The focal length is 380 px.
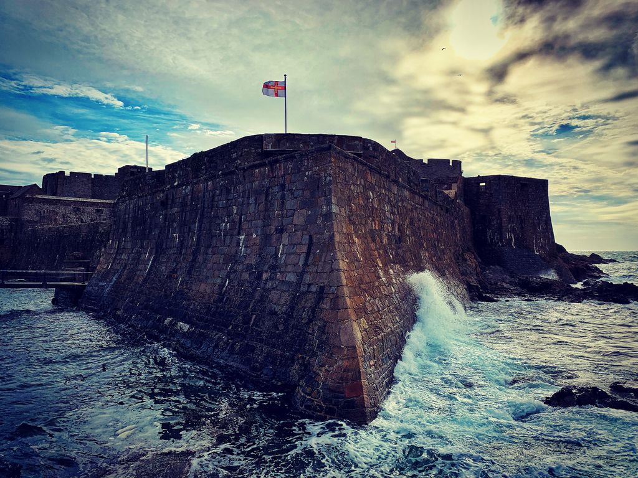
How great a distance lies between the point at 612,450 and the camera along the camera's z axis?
5660mm

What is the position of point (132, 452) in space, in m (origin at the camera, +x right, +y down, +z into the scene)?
(-2.74, 3.13, 5.52)

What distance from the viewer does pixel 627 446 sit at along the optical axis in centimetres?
575

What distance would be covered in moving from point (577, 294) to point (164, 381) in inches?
946

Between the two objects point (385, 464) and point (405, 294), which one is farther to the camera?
point (405, 294)

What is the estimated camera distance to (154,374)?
29.1 feet

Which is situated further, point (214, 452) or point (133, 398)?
point (133, 398)

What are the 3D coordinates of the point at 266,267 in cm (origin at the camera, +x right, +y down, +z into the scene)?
(-124, 67, 882)

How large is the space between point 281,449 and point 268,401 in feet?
4.94

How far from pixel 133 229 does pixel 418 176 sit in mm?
12408

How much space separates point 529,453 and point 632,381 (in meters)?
4.79

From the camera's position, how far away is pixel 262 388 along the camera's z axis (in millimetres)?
7422

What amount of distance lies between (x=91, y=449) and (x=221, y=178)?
298 inches

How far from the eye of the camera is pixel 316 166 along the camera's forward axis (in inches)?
324

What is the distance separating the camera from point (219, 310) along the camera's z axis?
9633mm

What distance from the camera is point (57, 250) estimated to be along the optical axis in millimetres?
29031

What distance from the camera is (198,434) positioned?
600 centimetres

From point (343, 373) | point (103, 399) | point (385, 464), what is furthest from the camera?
point (103, 399)

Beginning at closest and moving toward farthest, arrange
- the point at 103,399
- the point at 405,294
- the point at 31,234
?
1. the point at 103,399
2. the point at 405,294
3. the point at 31,234

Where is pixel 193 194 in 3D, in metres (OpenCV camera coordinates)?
(-4.23, -1.50, 12.67)

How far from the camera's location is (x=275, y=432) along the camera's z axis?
5953mm

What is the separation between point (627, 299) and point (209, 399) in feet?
78.5

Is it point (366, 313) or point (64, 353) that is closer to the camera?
point (366, 313)
